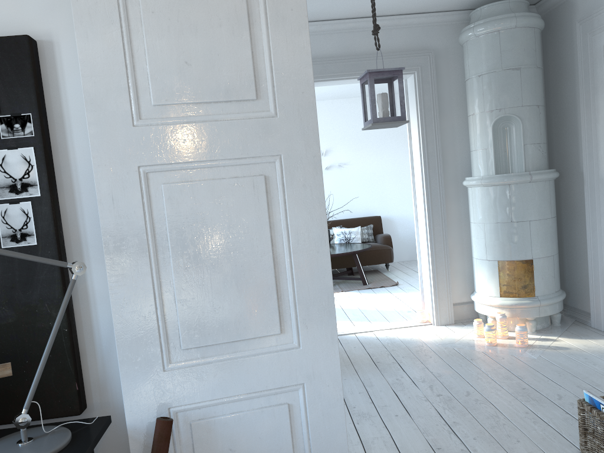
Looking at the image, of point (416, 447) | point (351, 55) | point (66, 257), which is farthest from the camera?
point (351, 55)

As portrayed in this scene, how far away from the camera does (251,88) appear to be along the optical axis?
1555 millimetres

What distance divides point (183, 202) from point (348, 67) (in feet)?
11.4

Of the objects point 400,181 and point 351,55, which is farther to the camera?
point 400,181

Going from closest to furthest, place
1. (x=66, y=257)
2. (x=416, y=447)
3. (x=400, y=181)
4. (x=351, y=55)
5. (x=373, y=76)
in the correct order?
(x=66, y=257) → (x=416, y=447) → (x=373, y=76) → (x=351, y=55) → (x=400, y=181)

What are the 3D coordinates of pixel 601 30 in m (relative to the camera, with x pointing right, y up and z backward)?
(2.23, 1.53, -3.89)

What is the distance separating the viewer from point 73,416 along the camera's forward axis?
169cm

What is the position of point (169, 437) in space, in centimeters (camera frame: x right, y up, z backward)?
(-38, -58, -150)

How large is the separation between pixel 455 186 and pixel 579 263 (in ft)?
4.12

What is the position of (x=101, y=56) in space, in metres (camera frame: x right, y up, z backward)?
(-0.56, 0.50, -1.45)

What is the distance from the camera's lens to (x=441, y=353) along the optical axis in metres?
4.09

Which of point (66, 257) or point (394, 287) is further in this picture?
point (394, 287)

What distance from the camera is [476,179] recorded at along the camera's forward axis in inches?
174

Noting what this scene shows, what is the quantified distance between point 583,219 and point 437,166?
4.25ft

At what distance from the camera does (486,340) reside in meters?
4.16

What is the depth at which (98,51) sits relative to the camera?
1.45 metres

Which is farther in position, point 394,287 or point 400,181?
point 400,181

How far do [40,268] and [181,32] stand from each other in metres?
0.82

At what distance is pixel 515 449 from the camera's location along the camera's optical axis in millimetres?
2588

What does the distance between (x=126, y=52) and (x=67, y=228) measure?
577 mm

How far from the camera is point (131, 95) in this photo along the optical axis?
1.48 meters

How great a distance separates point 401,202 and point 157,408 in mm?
7673

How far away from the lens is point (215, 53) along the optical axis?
1.53 metres
